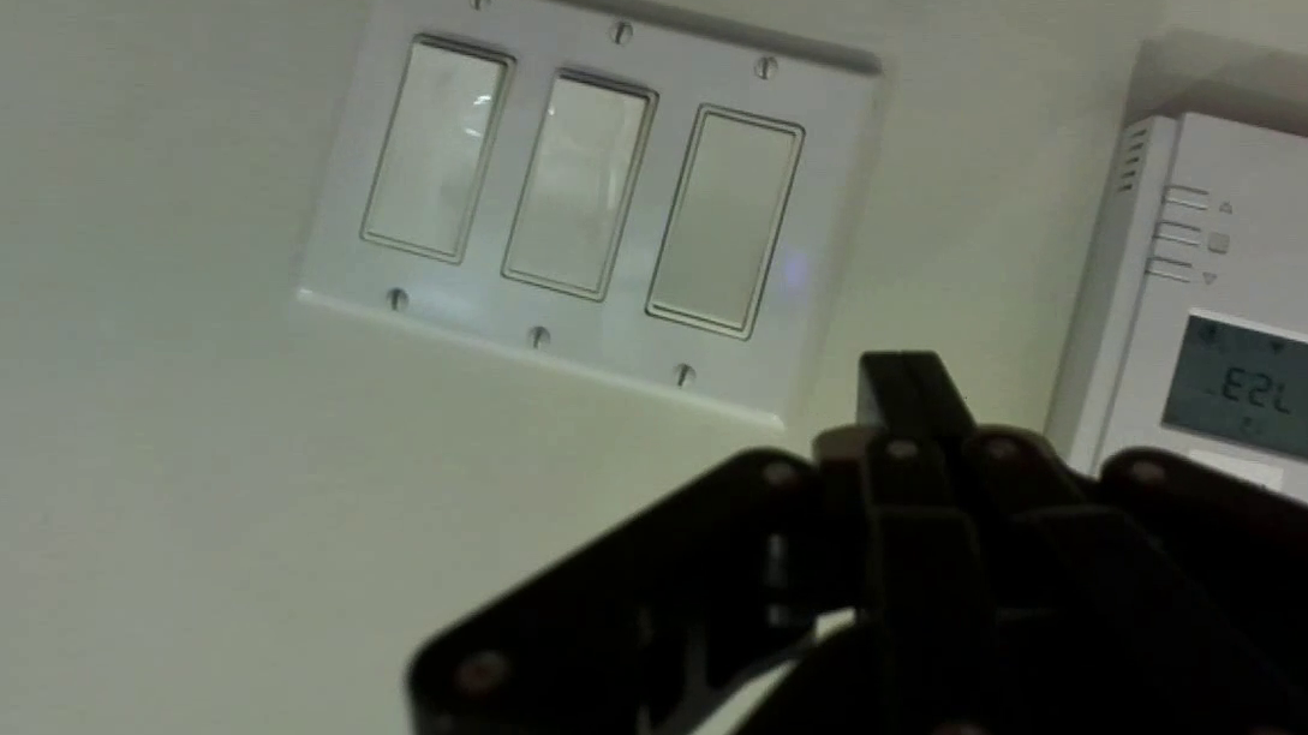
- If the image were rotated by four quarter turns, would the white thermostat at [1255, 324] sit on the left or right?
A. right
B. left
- A. right
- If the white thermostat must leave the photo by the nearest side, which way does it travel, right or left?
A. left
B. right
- B. right
